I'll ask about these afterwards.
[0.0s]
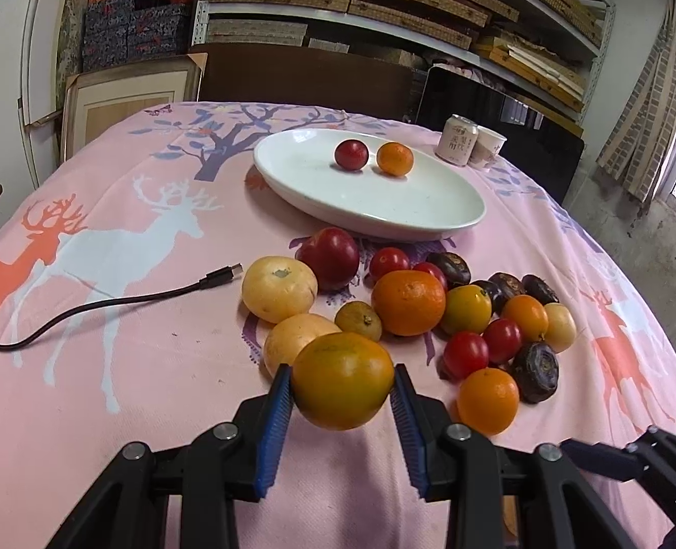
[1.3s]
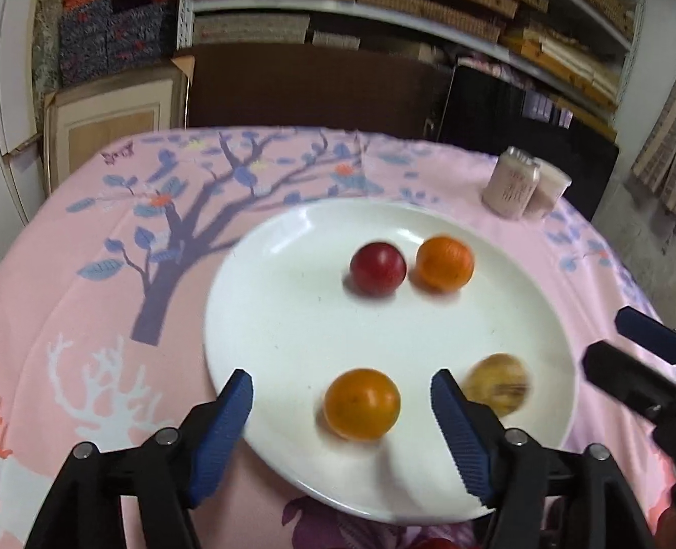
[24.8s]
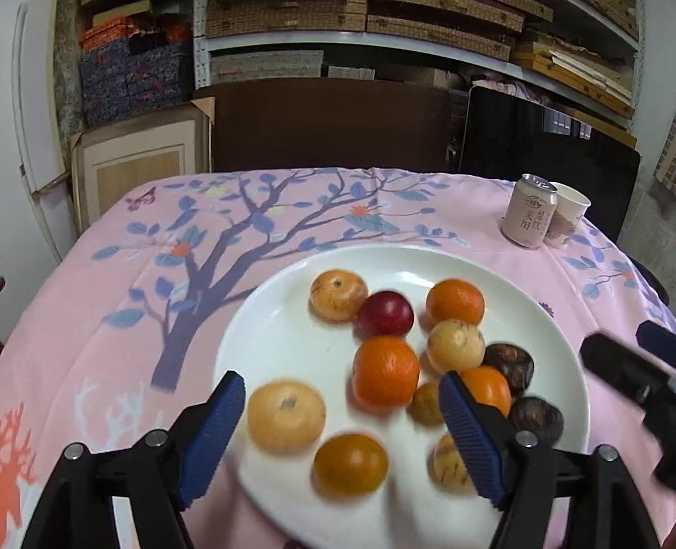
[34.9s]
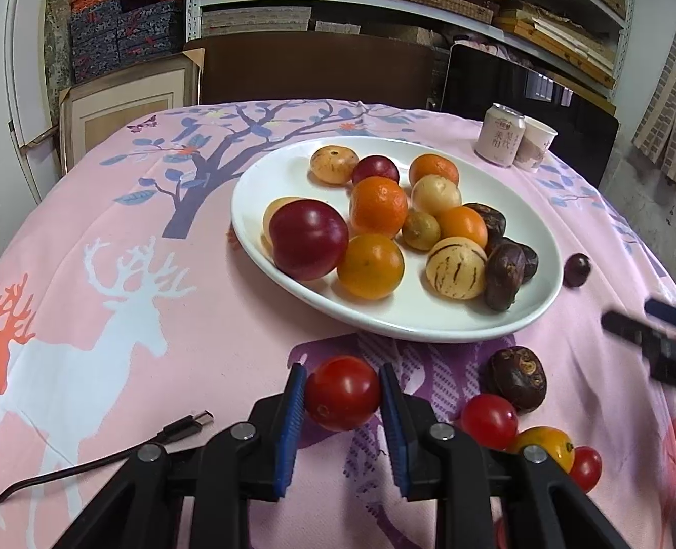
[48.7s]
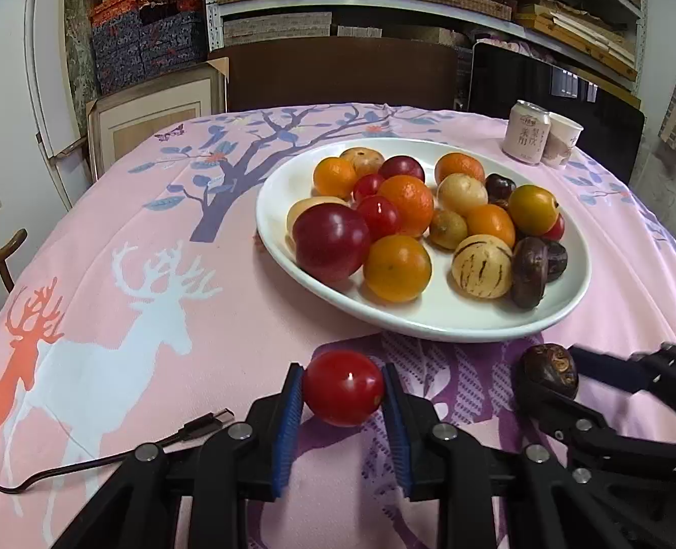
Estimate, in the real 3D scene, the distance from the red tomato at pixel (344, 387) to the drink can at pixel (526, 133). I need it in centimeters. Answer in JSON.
{"value_cm": 45}

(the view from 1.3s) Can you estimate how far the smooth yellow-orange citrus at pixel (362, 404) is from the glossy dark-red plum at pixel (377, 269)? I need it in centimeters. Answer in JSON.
{"value_cm": 10}

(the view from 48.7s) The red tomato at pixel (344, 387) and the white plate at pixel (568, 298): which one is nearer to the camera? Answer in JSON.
{"value": "red tomato"}

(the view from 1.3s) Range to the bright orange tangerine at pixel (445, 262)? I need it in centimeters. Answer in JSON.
{"value_cm": 22}

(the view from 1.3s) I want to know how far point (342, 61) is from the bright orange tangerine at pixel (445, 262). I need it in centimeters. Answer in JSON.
{"value_cm": 95}

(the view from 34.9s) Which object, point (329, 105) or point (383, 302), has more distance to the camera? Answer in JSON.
{"value": "point (329, 105)"}

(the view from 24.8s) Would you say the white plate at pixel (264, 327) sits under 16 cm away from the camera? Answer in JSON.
{"value": false}

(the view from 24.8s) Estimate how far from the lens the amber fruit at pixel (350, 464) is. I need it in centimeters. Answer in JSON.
{"value_cm": 13}

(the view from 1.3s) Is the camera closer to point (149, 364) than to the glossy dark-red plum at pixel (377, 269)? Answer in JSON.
{"value": true}

